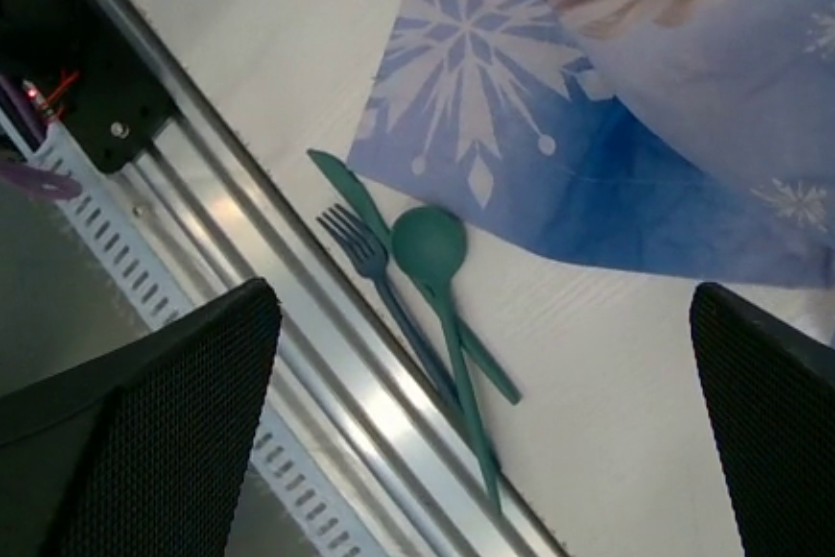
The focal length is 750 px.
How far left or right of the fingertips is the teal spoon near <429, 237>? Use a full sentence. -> For the fingers to line up with the teal spoon near <429, 237>, the hand should shift 34 mm left.
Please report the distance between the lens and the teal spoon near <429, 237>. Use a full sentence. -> From the look of it, the teal spoon near <429, 237> is 420 mm from the camera.
